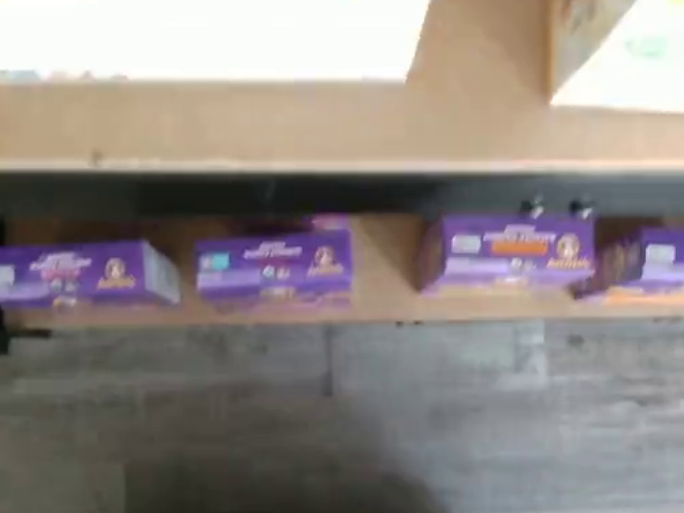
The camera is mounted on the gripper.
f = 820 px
distance from point (322, 387) to point (476, 441) (cm):
20
point (322, 387) distance from lens (cm):
99
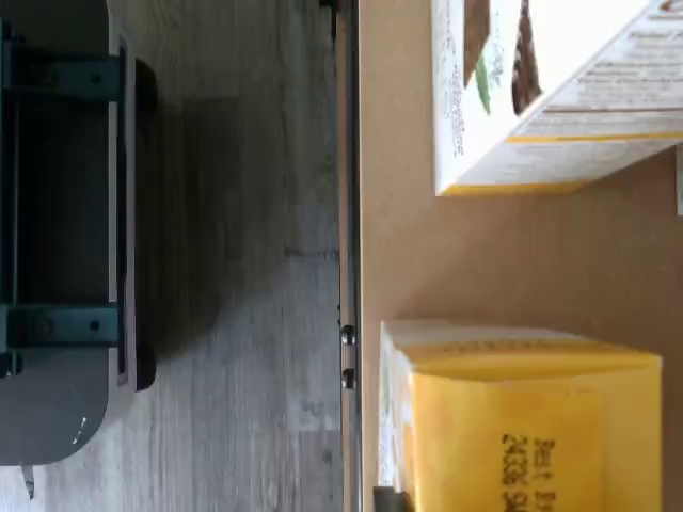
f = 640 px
distance from point (222, 303) to point (208, 414) (cm):
17
point (222, 303) distance from lens (cm):
97
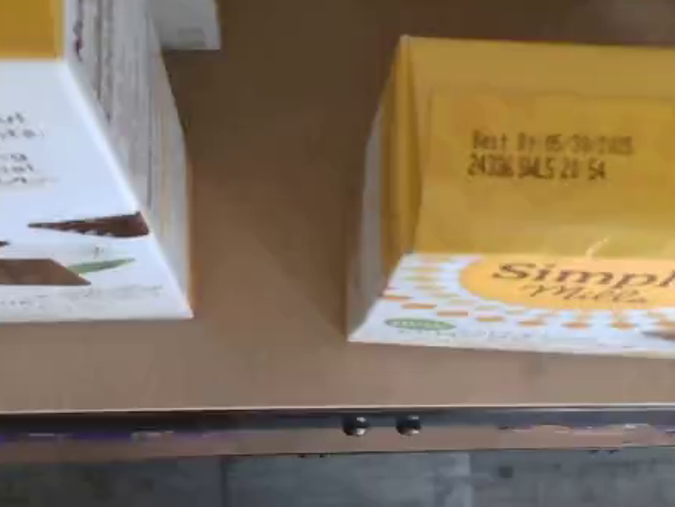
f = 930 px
distance from point (352, 487) to point (62, 364) (cm):
75
point (124, 125) distance from lens (cm):
16
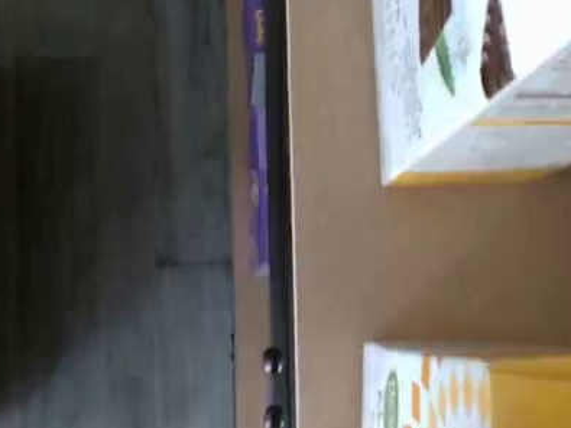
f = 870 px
distance from point (405, 206) to point (310, 305) (cm):
4
point (64, 2) distance from lens (cm):
102
